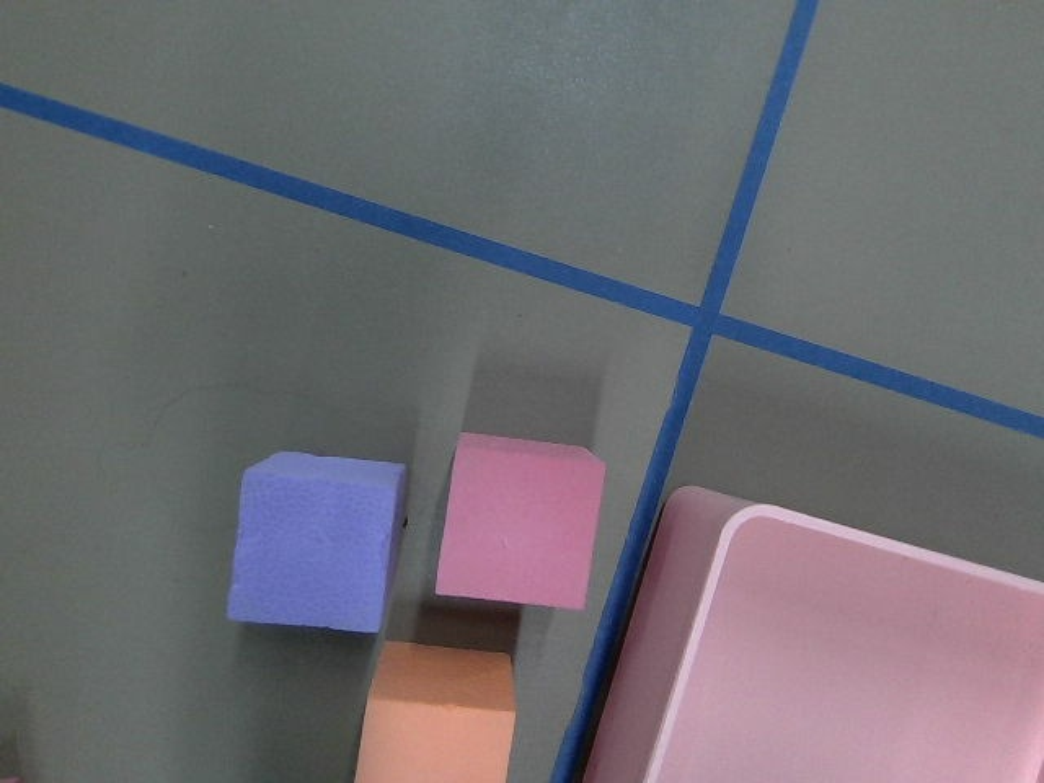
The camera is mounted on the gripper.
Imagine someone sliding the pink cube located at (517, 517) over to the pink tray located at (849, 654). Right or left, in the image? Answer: right
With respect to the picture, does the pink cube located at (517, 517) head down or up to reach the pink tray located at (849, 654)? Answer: down
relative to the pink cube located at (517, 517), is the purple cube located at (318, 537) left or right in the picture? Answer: left
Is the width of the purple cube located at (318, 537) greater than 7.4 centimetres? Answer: no
